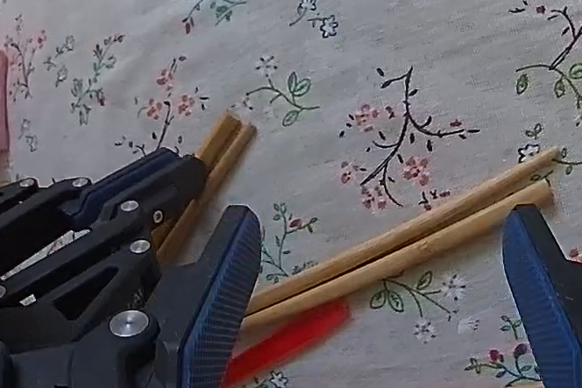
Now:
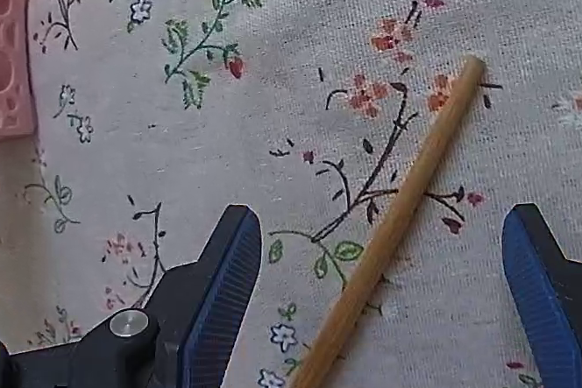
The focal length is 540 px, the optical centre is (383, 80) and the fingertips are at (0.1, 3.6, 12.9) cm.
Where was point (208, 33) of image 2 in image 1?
[91, 84]
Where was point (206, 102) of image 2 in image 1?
[89, 120]
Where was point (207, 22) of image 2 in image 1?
[90, 78]
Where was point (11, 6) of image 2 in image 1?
out of view
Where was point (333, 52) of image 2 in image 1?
[141, 88]
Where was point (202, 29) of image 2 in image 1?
[88, 82]
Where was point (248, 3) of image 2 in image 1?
[108, 66]
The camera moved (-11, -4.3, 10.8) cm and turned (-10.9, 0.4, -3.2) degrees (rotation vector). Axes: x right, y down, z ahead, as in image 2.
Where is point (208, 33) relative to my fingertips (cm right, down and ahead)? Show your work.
Same point in image 1: (91, 84)
Lens distortion: too large to triangulate
Depth ≈ 15.2 cm
Right of the camera ≈ -5.2 cm
Down from the camera ≈ -1.4 cm
From the fingertips = (right, down, depth) - fingertips = (-5.2, -1.4, 15.2) - (0.1, 3.6, 12.9) = (-5.3, -5.0, 2.3) cm
Would closing now pinch that exact spot? no
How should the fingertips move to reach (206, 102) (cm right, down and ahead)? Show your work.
Same point in image 1: (89, 120)
Lens distortion: too large to triangulate
Depth ≈ 15.3 cm
Right of the camera ≈ -5.2 cm
Down from the camera ≈ 0.6 cm
From the fingertips = (right, down, depth) - fingertips = (-5.2, 0.6, 15.3) - (0.1, 3.6, 12.9) = (-5.3, -3.0, 2.4) cm
Would closing now pinch that exact spot? no
